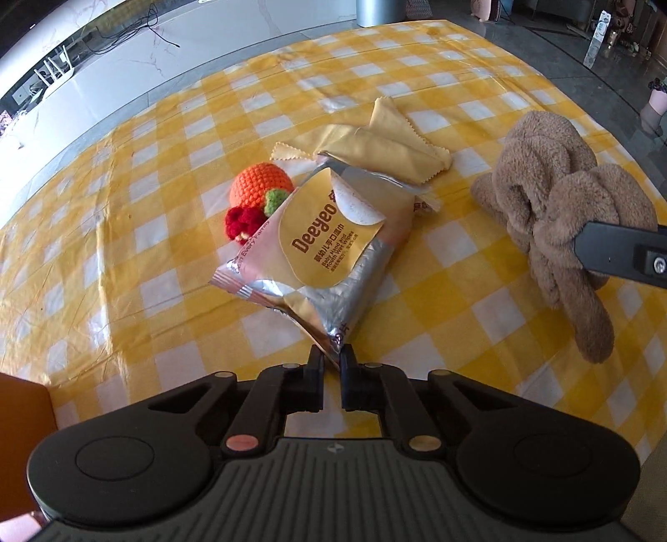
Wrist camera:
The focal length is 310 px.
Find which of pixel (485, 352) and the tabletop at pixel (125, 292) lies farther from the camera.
The tabletop at pixel (125, 292) is the farther one.
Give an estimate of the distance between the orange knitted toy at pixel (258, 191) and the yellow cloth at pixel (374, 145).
Around 3.7 inches.
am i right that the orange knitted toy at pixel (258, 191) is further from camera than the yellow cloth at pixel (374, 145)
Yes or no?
no
